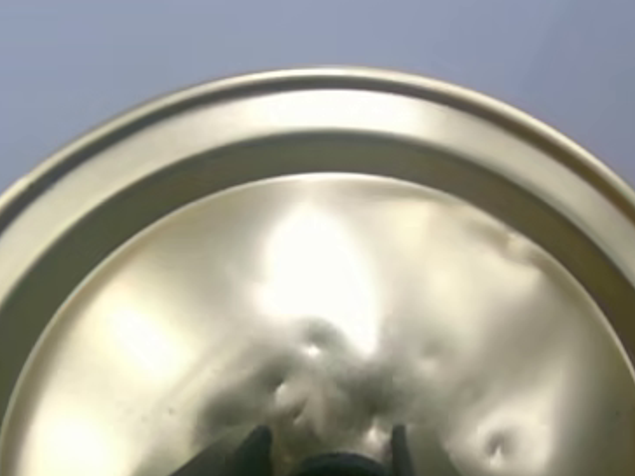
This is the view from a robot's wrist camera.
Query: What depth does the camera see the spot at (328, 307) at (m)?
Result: Close to 0.143 m.
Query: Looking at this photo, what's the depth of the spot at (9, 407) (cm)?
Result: I'd say 14.9 cm.
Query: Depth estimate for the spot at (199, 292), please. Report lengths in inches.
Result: It's 5.8 in away.
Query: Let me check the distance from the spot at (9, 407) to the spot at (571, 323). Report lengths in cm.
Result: I'd say 11.9 cm.
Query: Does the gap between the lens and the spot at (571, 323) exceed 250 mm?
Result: no
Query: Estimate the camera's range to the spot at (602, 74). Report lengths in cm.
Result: It's about 44.8 cm away.
